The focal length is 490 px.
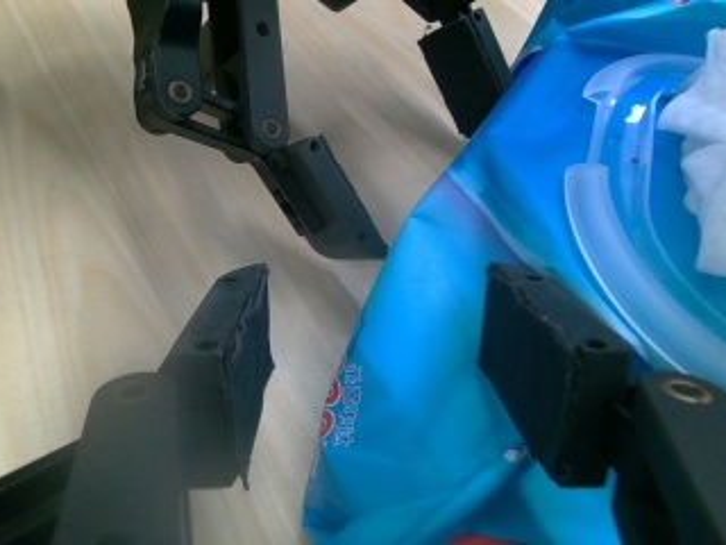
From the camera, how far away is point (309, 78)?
0.693ft

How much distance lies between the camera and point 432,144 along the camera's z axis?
19.5cm

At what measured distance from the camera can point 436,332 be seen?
10.0 cm

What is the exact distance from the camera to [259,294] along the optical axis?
90 millimetres

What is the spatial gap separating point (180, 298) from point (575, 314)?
12.0cm

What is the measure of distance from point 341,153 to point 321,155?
0.06 meters

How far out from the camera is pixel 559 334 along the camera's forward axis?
0.07 metres

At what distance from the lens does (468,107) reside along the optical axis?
0.598ft

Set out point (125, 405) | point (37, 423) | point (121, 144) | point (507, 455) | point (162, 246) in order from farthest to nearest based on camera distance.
point (121, 144)
point (162, 246)
point (37, 423)
point (507, 455)
point (125, 405)

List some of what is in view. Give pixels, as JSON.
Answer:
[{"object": "clear flip lid", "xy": [649, 262]}]

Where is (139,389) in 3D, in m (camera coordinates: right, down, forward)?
(-0.029, 0.015, 0.062)

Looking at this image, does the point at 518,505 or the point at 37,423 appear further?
the point at 37,423

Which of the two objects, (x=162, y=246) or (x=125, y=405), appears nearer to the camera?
(x=125, y=405)

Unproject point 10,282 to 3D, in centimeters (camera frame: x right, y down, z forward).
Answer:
(-11.6, 0.3, 15.5)

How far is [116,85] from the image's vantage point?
204 millimetres

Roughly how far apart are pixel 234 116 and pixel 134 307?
0.07 metres

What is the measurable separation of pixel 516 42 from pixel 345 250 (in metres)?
0.16

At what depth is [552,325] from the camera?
7.5cm
